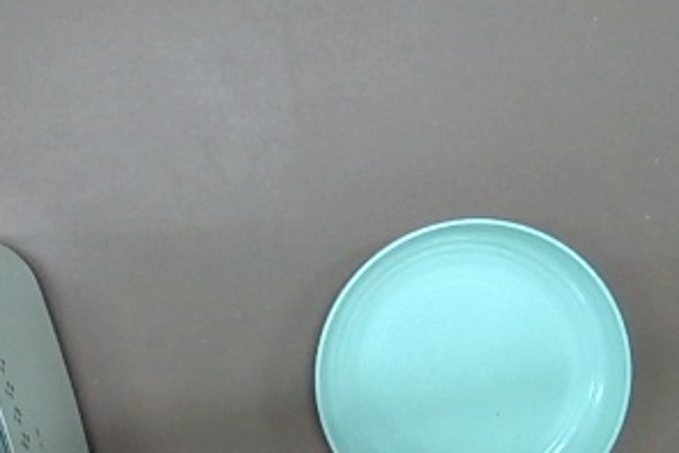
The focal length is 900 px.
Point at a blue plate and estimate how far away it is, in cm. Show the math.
Location: (472, 359)
Opposite edges: (316, 374), (629, 374)
Span in pixels = 629 - 316 = 313 px
Real span ≈ 19.8 cm
Distance from the camera = focal length · real span / span in pixels = 900 · 19.8 / 313 = 56.9 cm
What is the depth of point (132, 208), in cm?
57.5
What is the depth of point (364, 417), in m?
0.574
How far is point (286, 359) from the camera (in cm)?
58.1
